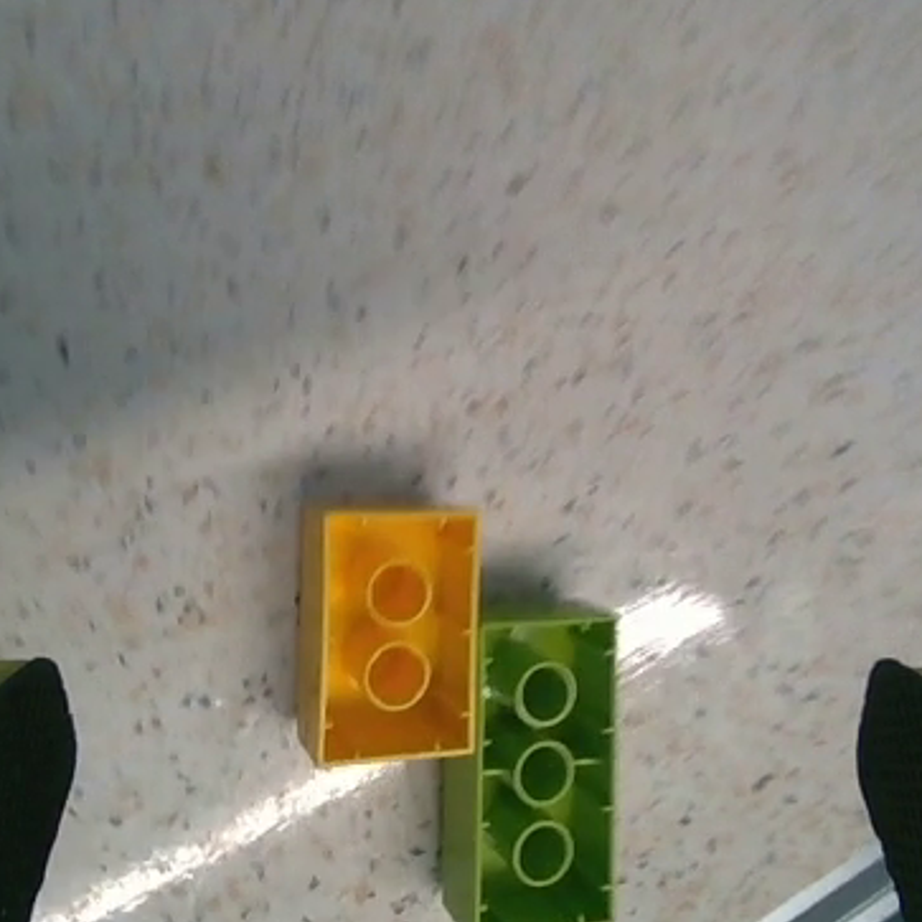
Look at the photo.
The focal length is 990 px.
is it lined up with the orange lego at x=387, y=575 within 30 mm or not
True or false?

false

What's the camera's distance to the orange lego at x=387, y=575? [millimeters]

195 mm

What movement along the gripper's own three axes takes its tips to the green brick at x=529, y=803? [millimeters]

right by 13 mm; down by 98 mm; forward by 68 mm

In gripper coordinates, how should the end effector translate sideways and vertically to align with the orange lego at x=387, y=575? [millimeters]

left by 16 mm; down by 55 mm

